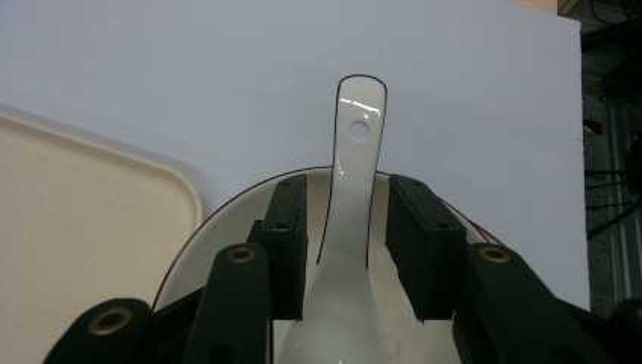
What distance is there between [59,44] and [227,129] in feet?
0.460

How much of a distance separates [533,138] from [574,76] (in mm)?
74

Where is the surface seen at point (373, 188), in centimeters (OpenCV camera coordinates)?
(1.6, 0.2, 9.9)

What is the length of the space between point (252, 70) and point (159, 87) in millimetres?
61

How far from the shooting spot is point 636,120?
3.601ft

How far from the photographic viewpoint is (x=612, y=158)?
1.028 meters

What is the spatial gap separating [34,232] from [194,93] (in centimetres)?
11.7

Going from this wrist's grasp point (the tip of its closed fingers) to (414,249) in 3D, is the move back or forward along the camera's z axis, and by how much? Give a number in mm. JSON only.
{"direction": "back", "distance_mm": 34}

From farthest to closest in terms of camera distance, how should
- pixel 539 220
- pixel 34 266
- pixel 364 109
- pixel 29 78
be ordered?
pixel 29 78 > pixel 539 220 > pixel 34 266 > pixel 364 109

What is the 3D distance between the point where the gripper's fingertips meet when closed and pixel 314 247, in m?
0.020

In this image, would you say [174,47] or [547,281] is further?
[174,47]

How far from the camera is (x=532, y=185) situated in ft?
0.657

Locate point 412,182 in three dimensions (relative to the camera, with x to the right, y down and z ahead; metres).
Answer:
(0.027, 0.000, 0.097)

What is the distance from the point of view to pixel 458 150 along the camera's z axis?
207mm

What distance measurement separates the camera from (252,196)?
96mm

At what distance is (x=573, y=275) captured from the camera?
0.179m

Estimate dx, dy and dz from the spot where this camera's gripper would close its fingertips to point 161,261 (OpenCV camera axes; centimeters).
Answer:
(-9.0, 3.4, 5.5)

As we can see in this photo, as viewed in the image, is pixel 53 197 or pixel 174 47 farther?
pixel 174 47

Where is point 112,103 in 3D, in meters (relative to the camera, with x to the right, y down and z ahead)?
(-0.132, -0.049, 0.208)

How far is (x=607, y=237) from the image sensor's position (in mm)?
919

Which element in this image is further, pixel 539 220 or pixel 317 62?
pixel 317 62

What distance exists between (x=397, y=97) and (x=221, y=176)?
0.126 m

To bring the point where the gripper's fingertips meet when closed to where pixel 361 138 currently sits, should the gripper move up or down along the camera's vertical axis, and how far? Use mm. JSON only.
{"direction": "up", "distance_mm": 19}

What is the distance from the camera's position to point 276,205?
8.3 centimetres

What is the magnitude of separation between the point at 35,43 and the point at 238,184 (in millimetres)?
182

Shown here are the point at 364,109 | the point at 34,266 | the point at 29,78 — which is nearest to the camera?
the point at 364,109

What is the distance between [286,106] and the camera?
0.215 m
